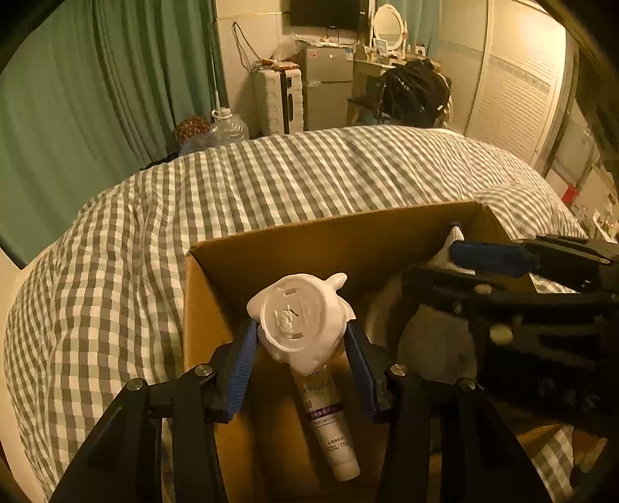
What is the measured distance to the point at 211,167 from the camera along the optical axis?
300 millimetres

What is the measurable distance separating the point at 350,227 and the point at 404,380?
0.307 ft

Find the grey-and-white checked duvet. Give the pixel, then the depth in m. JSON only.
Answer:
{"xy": [310, 170], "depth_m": 0.302}

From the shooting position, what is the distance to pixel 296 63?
1289 millimetres

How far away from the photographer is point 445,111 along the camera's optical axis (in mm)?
975

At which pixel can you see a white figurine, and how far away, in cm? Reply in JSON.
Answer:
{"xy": [302, 321], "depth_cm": 10.8}

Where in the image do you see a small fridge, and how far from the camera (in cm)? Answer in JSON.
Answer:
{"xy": [329, 85], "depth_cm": 141.0}

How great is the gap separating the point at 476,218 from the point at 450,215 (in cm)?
3.3

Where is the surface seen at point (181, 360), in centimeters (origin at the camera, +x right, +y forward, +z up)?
(-9.7, 16.7, -7.8)

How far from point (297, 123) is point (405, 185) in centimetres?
160.6

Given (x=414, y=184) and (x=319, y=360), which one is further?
(x=414, y=184)

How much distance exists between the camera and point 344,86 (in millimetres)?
1451

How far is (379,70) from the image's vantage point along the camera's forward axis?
1336mm

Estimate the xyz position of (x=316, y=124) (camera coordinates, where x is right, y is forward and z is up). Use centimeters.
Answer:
(12.4, 163.6, 110.9)

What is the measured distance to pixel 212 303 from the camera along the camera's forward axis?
5.68 inches

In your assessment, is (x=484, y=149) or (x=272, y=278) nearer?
(x=272, y=278)

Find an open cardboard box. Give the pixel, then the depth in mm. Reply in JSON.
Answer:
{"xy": [310, 240], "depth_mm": 140}

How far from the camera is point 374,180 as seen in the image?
29.5 cm

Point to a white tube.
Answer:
[329, 422]

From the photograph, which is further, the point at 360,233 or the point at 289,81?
the point at 289,81

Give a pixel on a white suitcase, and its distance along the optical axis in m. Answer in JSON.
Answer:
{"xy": [279, 101], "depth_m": 1.372}

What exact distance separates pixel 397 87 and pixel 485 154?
86.2 centimetres

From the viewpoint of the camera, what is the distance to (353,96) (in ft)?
5.158
